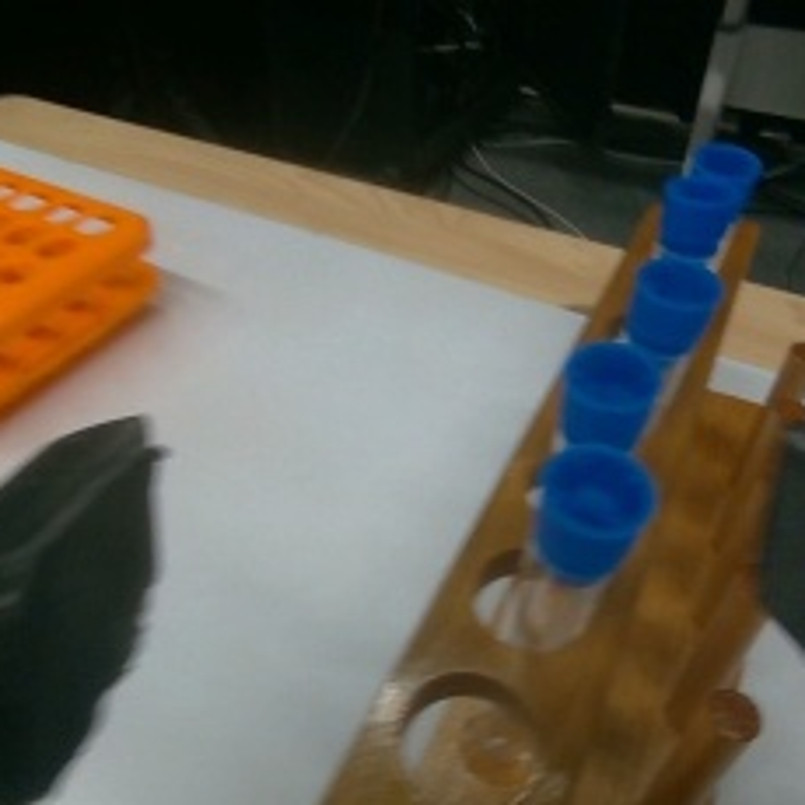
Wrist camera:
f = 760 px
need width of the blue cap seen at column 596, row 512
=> 0.016 m
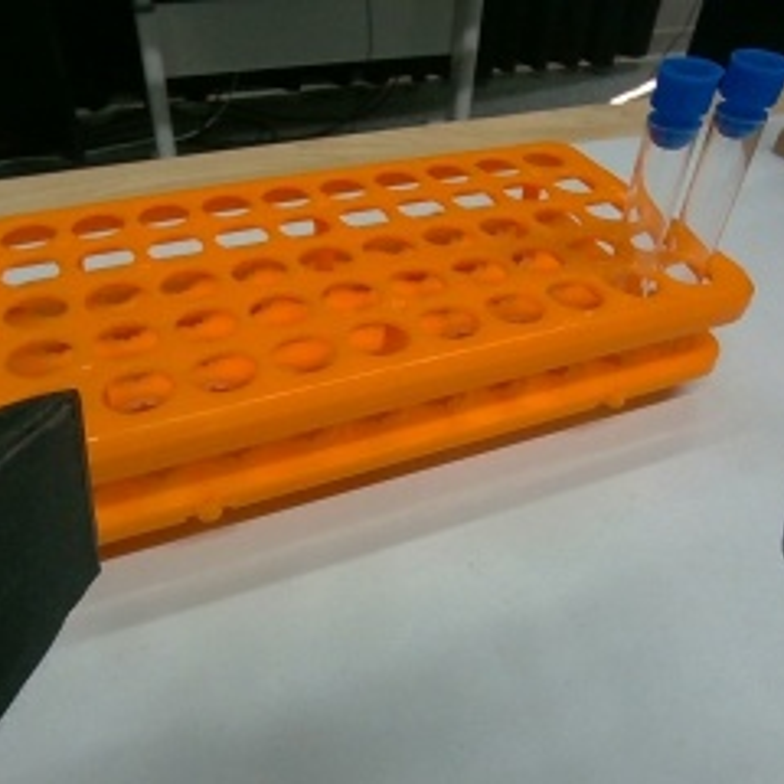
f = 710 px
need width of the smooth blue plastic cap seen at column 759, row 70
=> 0.015 m
